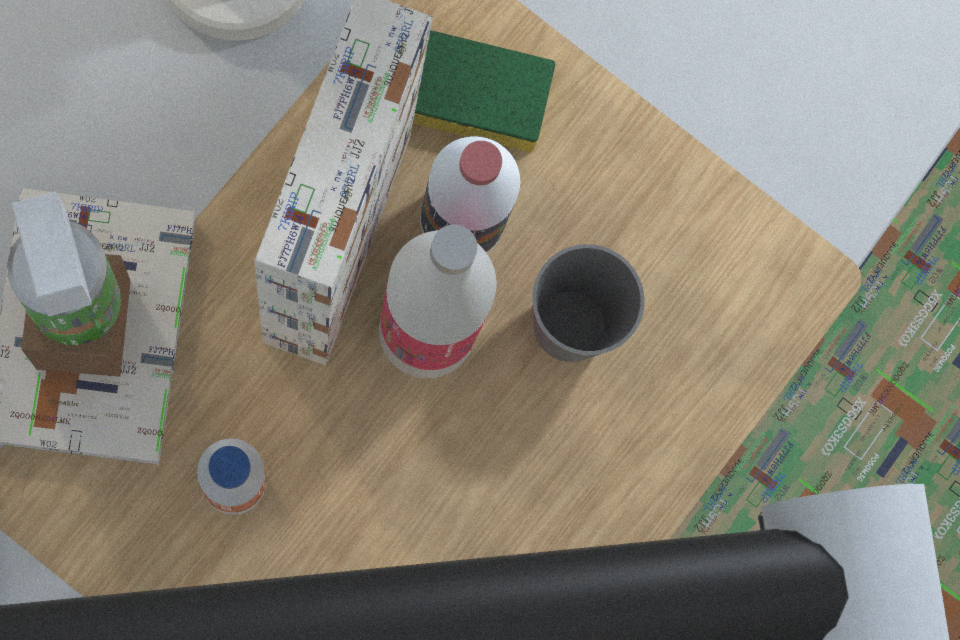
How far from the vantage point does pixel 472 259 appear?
4.447 ft

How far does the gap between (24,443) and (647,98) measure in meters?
0.567

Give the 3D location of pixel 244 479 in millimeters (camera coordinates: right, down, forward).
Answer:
(-170, 115, 1509)

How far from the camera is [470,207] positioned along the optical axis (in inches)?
59.97

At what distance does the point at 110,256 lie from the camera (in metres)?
1.529

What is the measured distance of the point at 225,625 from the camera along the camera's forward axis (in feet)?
2.849

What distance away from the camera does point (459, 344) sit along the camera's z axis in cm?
151.3

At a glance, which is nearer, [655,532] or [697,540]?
[697,540]

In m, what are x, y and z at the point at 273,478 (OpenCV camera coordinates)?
(-0.160, 0.123, 1.619)

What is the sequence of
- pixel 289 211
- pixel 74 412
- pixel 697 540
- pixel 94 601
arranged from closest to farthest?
pixel 94 601, pixel 697 540, pixel 289 211, pixel 74 412

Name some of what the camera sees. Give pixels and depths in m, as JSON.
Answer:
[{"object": "box", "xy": [340, 178], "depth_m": 1.357}]

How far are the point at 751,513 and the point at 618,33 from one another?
90.7 centimetres

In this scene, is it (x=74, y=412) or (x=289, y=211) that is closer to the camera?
(x=289, y=211)

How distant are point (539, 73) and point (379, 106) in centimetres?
31.8

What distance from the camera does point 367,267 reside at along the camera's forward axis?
1.656 meters

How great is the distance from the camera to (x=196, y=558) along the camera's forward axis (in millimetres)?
1602

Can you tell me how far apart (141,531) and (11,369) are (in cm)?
15.9

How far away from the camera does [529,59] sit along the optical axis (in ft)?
5.451
